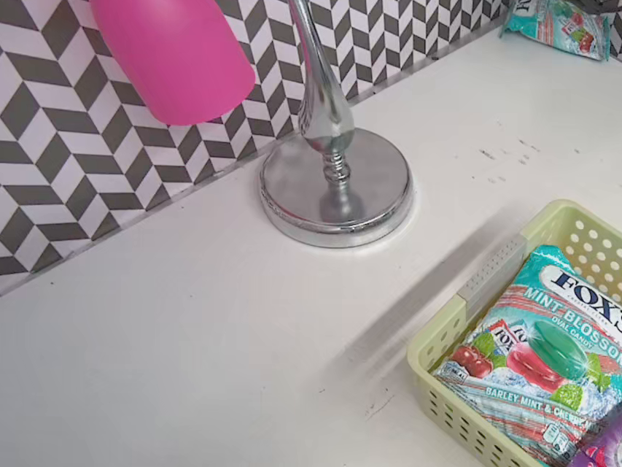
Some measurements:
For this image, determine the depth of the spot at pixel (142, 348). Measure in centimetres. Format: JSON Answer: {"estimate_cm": 46.0}
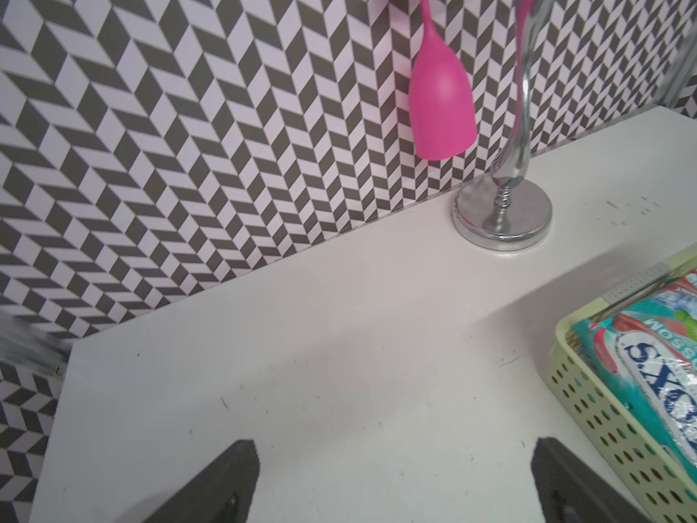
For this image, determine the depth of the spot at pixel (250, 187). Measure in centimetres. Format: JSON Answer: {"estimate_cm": 41.1}
